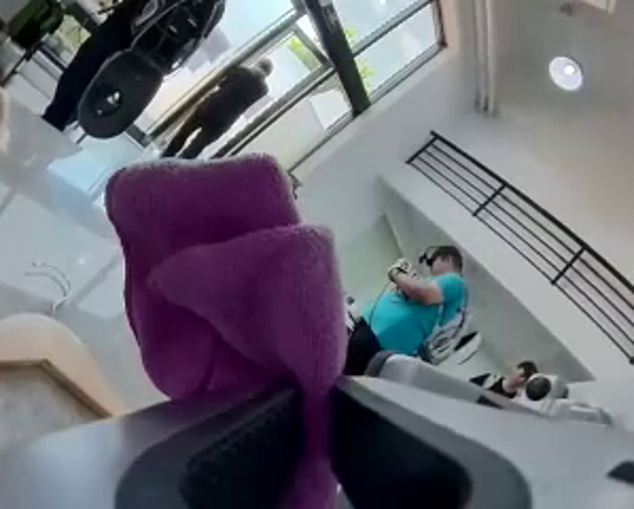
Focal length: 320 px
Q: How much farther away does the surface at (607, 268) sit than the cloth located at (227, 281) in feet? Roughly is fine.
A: 12 feet
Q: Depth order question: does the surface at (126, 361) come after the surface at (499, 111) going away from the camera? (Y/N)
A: N
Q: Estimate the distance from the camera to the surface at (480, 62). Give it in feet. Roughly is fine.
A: 15 feet
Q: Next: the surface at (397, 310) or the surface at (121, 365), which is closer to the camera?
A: the surface at (121, 365)
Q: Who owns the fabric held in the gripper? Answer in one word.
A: Unknown
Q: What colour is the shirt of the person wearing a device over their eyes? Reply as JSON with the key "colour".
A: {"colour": "turquoise"}
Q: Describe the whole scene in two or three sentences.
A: A gripper is holding a piece of soft fabric up close to the camera, inside a bright room with white walls and large windows. The view is tilted, and several people are in the background, including one with a device over their eyes. A black metal railing runs along a wall on the right.
